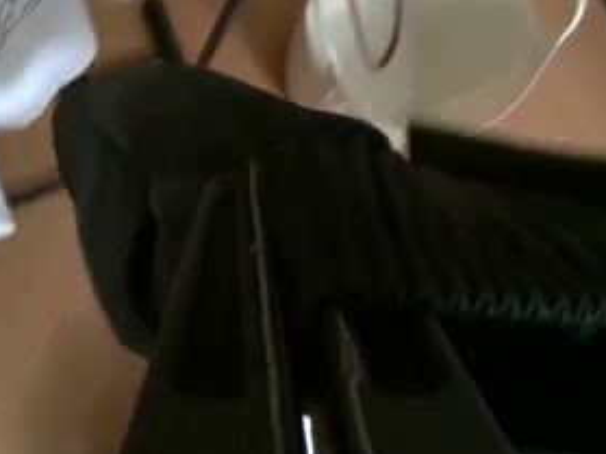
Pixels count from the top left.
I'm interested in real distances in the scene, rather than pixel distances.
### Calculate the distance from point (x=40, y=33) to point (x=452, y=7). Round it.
Best guess: 35 inches.

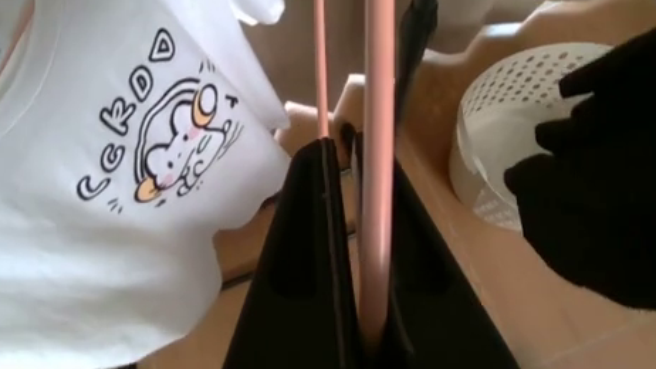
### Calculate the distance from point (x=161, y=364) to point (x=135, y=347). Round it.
Best guess: 33 inches.

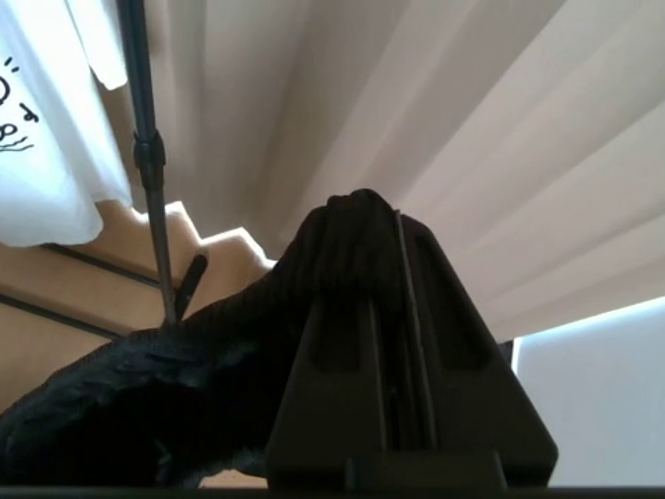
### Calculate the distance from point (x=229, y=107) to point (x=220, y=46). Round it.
Best guess: 5 inches.

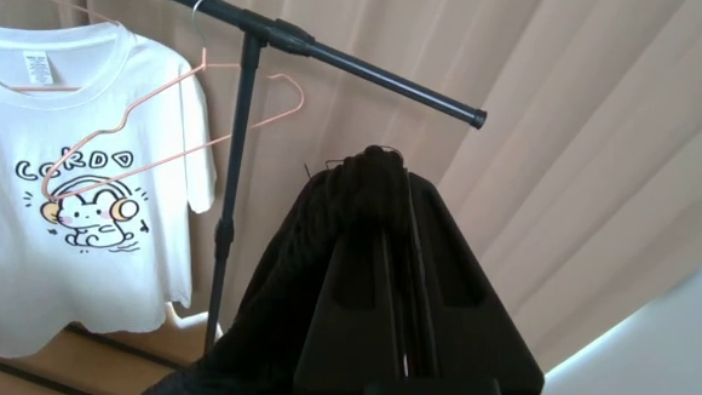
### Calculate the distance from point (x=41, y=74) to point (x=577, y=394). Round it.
Best guess: 55 inches.

